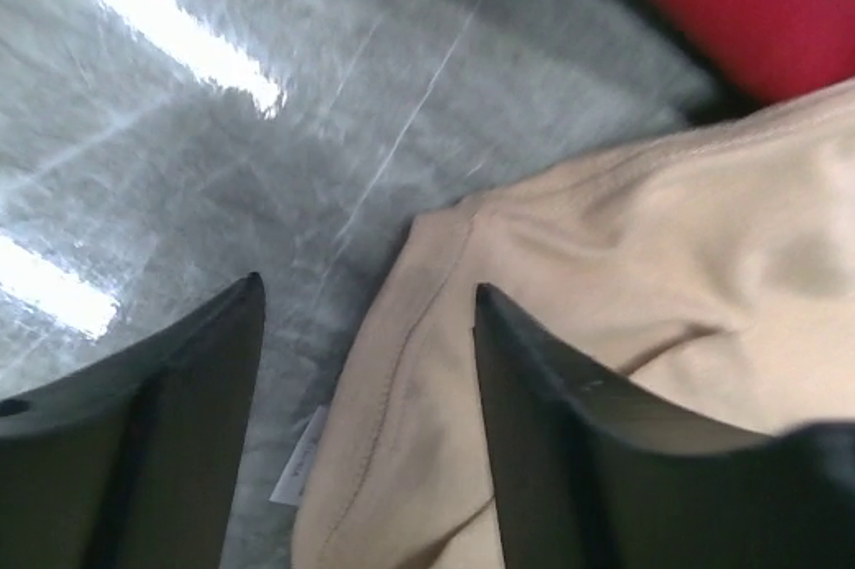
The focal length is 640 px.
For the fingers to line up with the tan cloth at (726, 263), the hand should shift 113 millimeters right.
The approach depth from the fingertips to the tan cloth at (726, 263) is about 41 millimeters.
